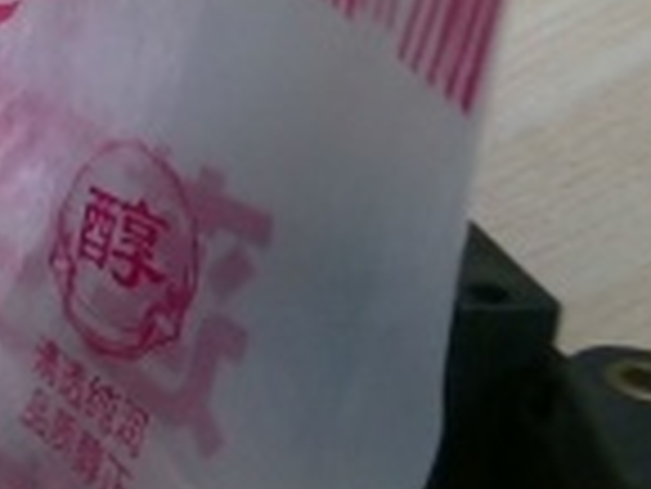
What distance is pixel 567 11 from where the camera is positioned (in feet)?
0.473

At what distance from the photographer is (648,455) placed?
72mm

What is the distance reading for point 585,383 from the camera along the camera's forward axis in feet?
0.258

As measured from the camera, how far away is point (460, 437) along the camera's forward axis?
0.085 m

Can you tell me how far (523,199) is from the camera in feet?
0.433
